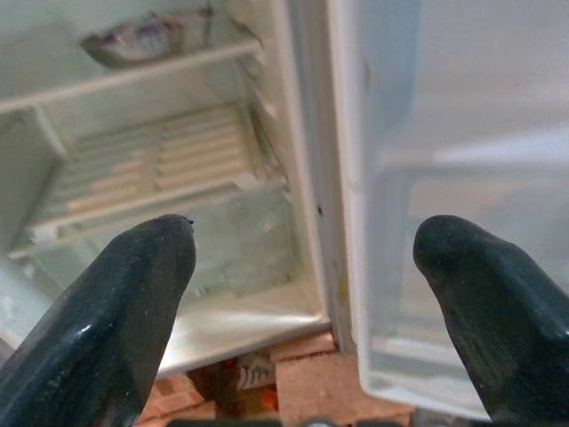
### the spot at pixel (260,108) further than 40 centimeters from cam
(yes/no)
yes

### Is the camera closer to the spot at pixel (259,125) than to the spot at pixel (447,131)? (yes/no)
no

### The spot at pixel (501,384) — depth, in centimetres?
7.0

